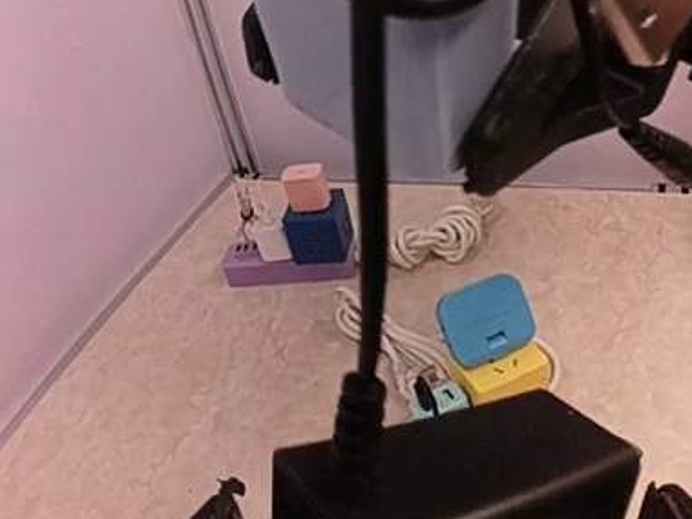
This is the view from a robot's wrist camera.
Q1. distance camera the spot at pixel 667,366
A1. About 511 mm.

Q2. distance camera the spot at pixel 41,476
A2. About 588 mm.

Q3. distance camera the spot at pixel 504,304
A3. About 455 mm.

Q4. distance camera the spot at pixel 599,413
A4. About 498 mm.

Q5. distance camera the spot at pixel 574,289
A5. About 622 mm.

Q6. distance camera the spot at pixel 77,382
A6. About 693 mm.

